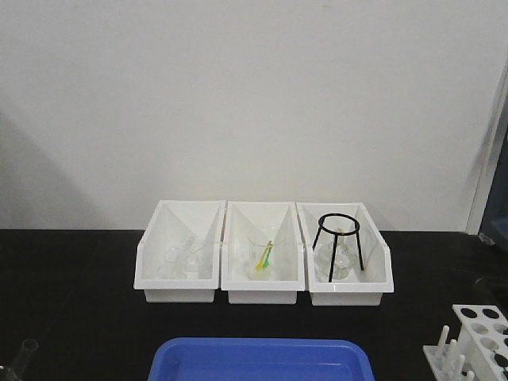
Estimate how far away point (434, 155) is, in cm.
92.4
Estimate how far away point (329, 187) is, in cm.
94.6
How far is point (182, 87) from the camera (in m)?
0.854
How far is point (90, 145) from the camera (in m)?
0.920
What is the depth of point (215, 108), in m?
0.875
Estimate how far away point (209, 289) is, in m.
0.725
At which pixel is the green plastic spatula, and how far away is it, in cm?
(267, 262), 83.7 cm
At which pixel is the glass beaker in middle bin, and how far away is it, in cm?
(264, 261), 81.9 cm
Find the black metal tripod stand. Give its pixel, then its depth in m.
(321, 228), 0.902 m
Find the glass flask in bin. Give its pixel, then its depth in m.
(342, 268), 0.831 m
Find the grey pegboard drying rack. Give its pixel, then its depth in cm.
(492, 227), 92.5 cm
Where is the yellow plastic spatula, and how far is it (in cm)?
(259, 265), 83.3 cm
